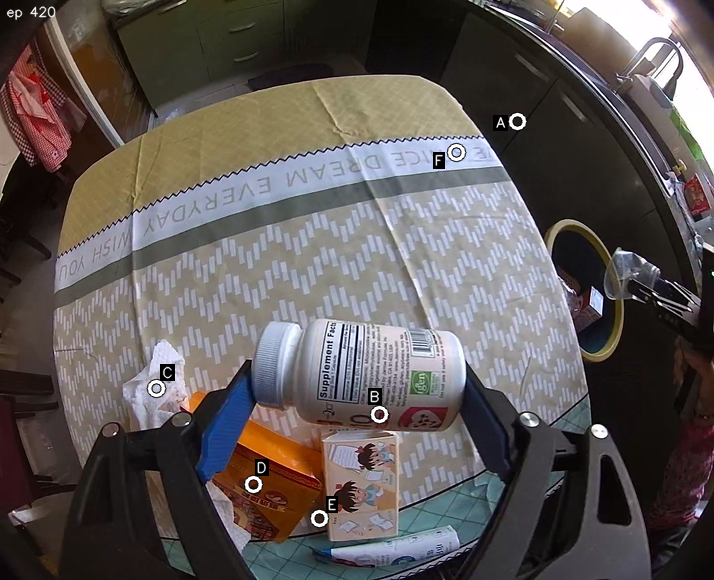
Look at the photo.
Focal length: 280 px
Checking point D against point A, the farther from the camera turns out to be point A.
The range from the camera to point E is 17 cm.
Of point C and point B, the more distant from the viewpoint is point C.
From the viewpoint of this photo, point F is 27 cm away.
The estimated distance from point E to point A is 98 cm.
